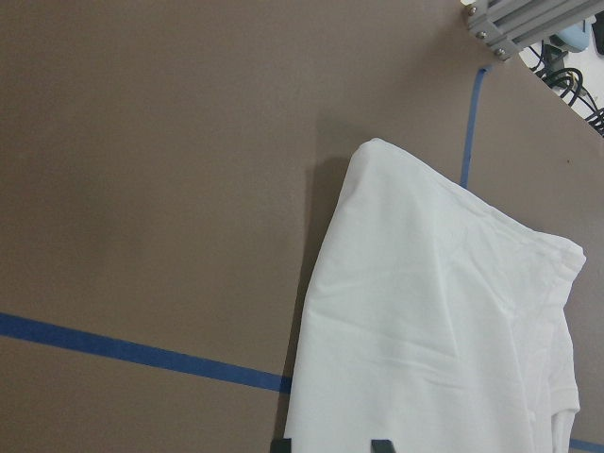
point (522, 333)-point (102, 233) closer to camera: point (102, 233)
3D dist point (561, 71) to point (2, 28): 0.825 m
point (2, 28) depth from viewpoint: 0.226 m
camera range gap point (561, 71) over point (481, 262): 0.342 m
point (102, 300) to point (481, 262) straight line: 0.333 m
